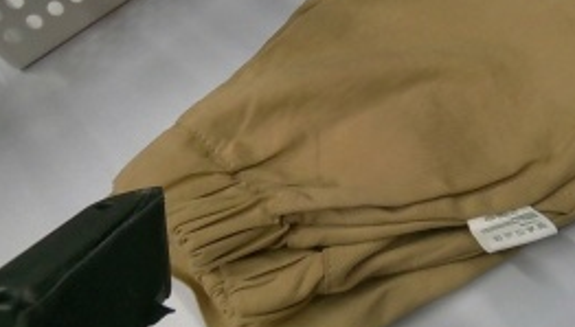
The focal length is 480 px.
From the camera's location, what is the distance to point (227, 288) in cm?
17.1

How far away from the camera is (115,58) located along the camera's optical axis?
31.6 centimetres

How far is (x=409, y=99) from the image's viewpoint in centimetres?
20.2

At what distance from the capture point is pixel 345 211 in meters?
0.170

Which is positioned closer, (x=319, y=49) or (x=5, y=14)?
(x=319, y=49)

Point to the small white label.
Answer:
(512, 227)

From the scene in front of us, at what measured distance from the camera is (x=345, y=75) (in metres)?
0.211

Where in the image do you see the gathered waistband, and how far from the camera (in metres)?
[240, 266], 0.176 metres

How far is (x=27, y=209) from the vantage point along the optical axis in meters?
0.262

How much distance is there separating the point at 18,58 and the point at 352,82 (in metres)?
0.232

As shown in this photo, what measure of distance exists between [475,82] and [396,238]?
0.082 metres

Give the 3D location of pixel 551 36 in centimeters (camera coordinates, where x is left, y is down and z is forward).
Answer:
(-12.1, -5.8, 20.3)

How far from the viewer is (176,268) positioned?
20.0cm

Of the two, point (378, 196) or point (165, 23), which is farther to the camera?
point (165, 23)

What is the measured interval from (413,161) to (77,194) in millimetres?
173

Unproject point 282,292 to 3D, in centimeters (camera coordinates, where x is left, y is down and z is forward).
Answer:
(0.1, 4.5, 16.6)

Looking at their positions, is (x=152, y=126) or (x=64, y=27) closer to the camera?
(x=152, y=126)

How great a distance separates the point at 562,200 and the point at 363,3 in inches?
5.48

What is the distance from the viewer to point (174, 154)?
205 mm
